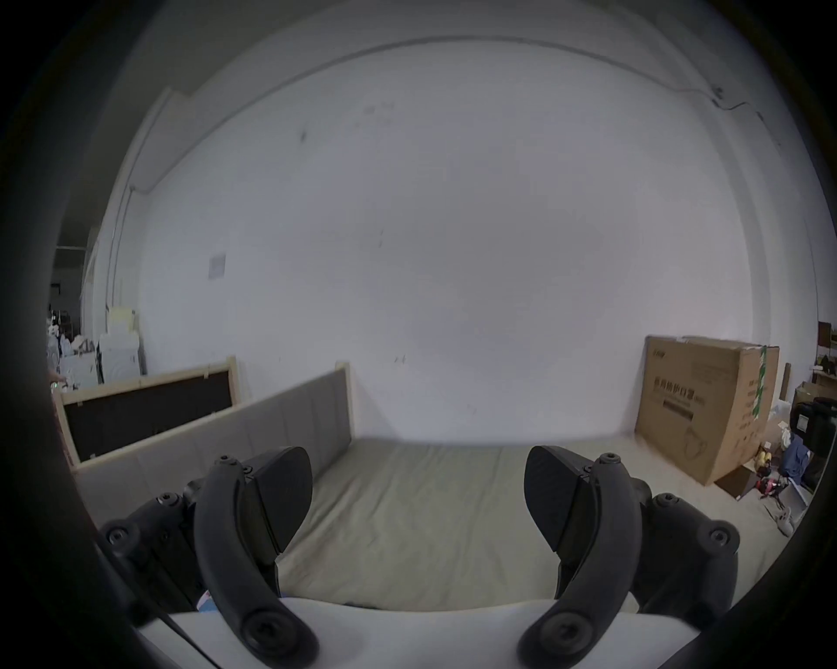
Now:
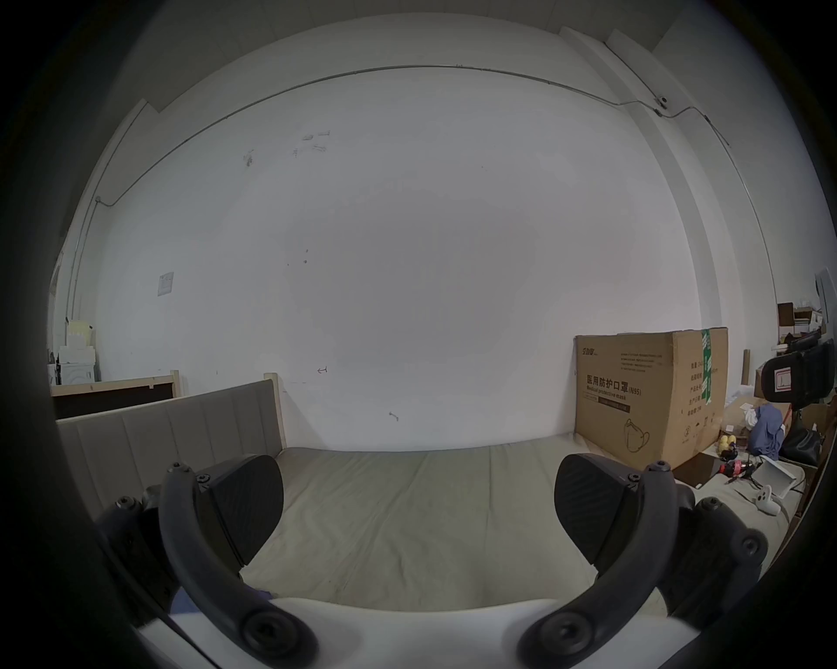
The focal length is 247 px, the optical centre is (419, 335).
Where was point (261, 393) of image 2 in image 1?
[336, 385]
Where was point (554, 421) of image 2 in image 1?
[618, 420]
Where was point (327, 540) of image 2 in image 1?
[424, 543]
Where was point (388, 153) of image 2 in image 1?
[462, 132]
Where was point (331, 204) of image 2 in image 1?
[405, 184]
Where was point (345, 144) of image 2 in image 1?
[413, 121]
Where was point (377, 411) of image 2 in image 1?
[455, 403]
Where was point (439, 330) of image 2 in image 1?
[523, 324]
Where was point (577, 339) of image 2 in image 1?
[648, 339]
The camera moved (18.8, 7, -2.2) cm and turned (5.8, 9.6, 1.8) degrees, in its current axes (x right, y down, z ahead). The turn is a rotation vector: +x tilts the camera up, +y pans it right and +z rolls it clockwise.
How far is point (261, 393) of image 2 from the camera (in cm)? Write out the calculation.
In image 1: (336, 385)
Lens distortion: too large to triangulate
Depth by eye ≈ 94.5 cm
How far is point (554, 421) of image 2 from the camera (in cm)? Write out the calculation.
In image 1: (618, 420)
Lens distortion: too large to triangulate
Depth by eye ≈ 108.5 cm
